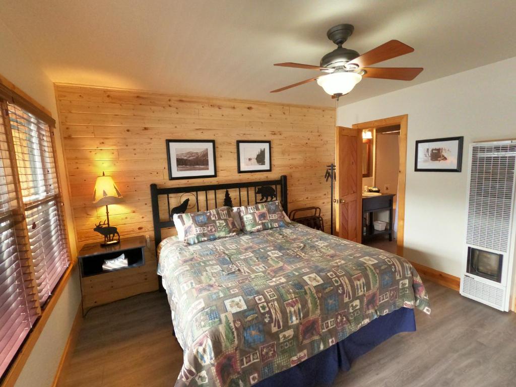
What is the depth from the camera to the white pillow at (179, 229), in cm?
278.5
